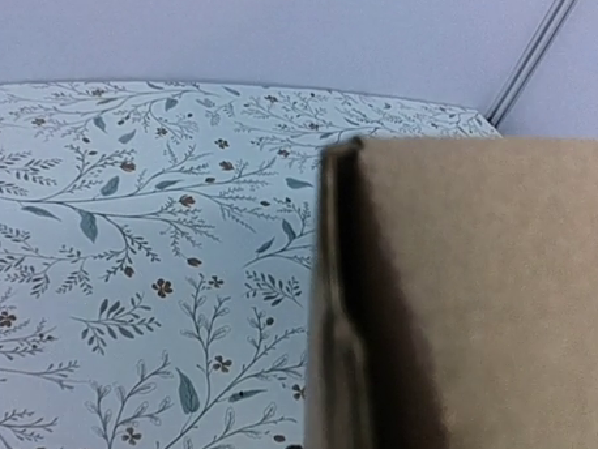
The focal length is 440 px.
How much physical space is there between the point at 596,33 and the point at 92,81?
86.9cm

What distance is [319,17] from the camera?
1.919 ft

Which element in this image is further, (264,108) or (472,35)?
(472,35)

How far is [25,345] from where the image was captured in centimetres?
26.8

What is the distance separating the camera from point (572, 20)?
712 mm

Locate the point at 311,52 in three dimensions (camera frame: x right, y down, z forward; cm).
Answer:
(1.7, -25.4, 62.6)

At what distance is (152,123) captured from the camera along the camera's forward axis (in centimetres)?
48.6

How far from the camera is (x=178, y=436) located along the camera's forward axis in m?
0.265

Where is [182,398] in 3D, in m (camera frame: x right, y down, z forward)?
(-0.082, 0.120, 0.285)

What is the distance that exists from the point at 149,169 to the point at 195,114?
12.2 cm

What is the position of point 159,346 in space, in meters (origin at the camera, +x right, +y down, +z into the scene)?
(-0.102, 0.089, 0.307)

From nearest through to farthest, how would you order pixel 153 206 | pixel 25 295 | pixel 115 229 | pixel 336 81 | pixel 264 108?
1. pixel 25 295
2. pixel 115 229
3. pixel 153 206
4. pixel 264 108
5. pixel 336 81

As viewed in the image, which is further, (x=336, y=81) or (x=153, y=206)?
(x=336, y=81)

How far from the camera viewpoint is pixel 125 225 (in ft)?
1.230

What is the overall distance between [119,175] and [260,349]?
0.221 m

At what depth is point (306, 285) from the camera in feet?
1.295

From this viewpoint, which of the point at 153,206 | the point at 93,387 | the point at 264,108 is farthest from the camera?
the point at 264,108

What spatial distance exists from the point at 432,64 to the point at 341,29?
21.4cm

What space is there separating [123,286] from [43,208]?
0.368 ft

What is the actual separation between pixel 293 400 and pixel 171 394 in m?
0.089

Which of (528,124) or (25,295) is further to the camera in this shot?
(528,124)

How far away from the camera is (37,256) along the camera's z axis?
12.61 inches

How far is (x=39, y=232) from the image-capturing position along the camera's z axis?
1.101 feet
